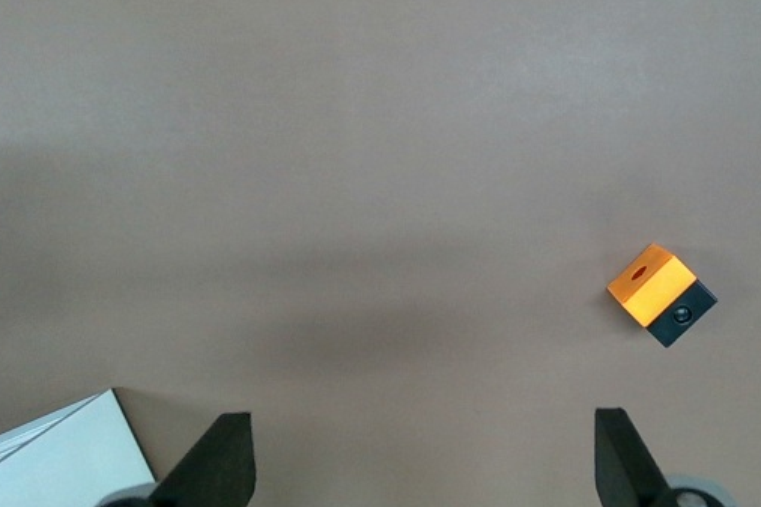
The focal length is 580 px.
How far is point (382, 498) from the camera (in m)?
0.69
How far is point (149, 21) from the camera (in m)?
0.63
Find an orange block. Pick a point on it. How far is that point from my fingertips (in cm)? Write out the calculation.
Where the fingertips would meet: at (423, 420), depth ≈ 16.4 cm
Orange block: at (657, 277), depth ≈ 57.2 cm
Forward = object depth - fingertip depth = 57.2 - 16.4 = 40.8 cm
Right of the fingertips ≈ 20.4 cm
Down from the fingertips ≈ 0.8 cm
Distance = sqrt(forward^2 + right^2 + down^2) = sqrt(40.8^2 + 20.4^2 + 0.8^2) = 45.6 cm
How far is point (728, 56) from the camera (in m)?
0.61
